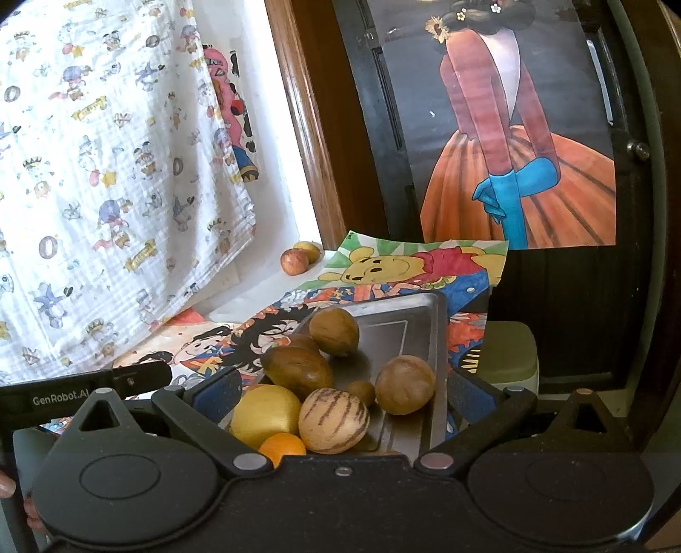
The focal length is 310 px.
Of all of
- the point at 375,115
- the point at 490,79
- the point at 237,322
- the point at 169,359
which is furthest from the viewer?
the point at 375,115

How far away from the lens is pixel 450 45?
61.4 cm

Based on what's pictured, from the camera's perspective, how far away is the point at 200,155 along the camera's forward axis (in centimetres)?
54.1

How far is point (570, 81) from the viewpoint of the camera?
52.2 cm

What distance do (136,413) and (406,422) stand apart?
0.693 ft

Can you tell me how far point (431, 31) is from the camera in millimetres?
613

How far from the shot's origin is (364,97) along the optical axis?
2.545 feet

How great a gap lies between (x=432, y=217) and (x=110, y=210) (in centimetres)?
77.6

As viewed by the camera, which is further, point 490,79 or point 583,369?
point 583,369

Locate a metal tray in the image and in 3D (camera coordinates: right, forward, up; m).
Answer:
[396,336], at (0.060, 0.361, -0.050)

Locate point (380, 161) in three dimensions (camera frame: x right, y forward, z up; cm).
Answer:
(10.2, 84.3, 37.1)

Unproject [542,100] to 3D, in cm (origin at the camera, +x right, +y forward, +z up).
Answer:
(50.9, 58.5, 49.3)

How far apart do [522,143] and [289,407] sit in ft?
2.666

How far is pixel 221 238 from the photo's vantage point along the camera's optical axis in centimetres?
58.7

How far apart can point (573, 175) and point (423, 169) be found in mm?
424

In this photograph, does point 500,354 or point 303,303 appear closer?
point 303,303

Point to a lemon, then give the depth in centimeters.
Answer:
(266,413), 22.6 centimeters

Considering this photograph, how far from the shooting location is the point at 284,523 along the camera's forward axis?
4.0cm

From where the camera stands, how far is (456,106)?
69.1cm

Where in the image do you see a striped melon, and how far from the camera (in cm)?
(334, 419), 21.0 cm
